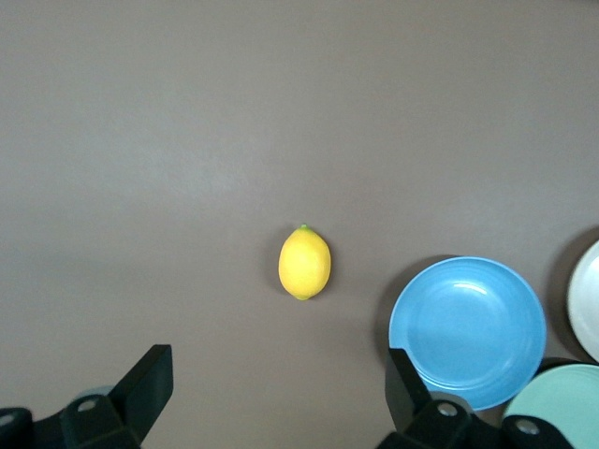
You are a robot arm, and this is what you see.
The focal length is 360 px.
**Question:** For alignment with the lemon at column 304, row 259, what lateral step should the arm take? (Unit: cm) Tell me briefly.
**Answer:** It comes to 1.2 centimetres to the right.

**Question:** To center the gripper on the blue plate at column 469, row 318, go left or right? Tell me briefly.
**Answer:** Easy: right.

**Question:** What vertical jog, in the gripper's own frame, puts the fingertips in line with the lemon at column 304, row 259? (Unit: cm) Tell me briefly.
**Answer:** Go 0.3 centimetres up.

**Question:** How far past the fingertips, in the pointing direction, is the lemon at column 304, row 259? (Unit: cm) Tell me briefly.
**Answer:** Close to 26.4 centimetres.

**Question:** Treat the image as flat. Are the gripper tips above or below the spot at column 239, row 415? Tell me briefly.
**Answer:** The gripper tips appear above the spot at column 239, row 415 in the image.

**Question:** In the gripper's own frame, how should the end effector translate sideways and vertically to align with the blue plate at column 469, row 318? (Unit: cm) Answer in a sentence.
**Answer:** The gripper should go 22.9 centimetres to the right and 8.3 centimetres down.

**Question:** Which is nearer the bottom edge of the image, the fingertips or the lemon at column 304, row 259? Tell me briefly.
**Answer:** The fingertips are nearer the bottom of the image than the lemon at column 304, row 259.

